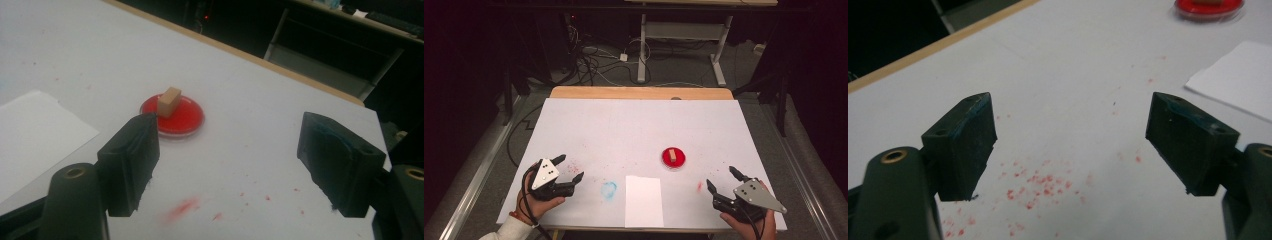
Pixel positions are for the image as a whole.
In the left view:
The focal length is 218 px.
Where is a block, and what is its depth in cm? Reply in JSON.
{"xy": [169, 101], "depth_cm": 24.5}
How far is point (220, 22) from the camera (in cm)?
178.4
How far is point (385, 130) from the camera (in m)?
1.554
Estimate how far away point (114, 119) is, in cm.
25.7
